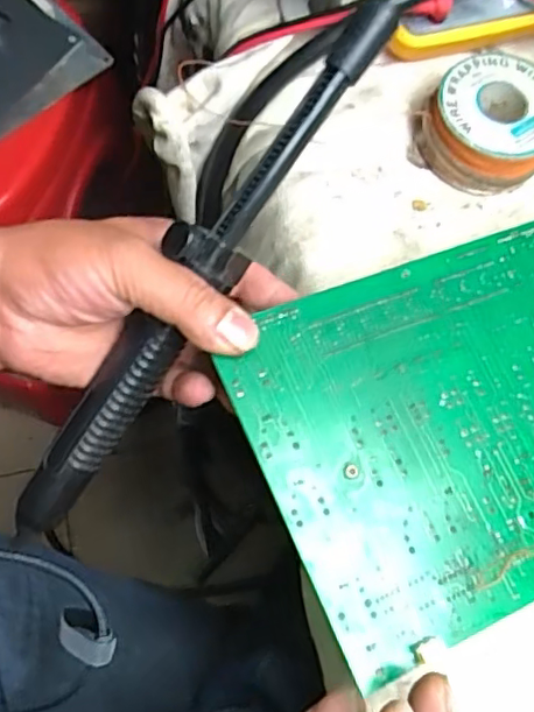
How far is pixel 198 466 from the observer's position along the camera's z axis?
2.102ft

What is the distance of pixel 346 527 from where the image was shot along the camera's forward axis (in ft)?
0.928

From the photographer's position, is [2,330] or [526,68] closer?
[2,330]

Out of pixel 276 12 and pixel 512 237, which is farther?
pixel 276 12

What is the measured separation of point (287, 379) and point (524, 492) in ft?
0.386

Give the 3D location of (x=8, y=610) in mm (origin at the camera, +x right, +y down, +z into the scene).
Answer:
(-152, 150, 399)

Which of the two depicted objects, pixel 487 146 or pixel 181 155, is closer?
pixel 487 146

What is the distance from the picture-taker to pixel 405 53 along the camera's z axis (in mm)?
409

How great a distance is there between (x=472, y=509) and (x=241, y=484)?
0.362 metres

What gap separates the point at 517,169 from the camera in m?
0.371

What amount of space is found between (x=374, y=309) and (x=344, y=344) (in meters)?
0.024

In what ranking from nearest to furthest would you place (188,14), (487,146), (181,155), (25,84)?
1. (487,146)
2. (181,155)
3. (188,14)
4. (25,84)

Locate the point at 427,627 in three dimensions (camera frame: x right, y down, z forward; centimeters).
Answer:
(6.4, 10.9, 27.7)

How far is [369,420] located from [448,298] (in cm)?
7.8

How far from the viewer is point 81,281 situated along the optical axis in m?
0.281

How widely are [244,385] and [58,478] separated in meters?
0.106

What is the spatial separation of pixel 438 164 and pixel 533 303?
0.325 feet

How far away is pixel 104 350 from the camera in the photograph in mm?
321

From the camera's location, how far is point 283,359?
30.4 cm

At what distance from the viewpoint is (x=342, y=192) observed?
382mm

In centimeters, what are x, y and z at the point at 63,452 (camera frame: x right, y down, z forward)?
(-9.6, 4.6, 32.3)

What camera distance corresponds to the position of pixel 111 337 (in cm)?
32.3

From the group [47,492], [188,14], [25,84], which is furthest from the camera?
[25,84]
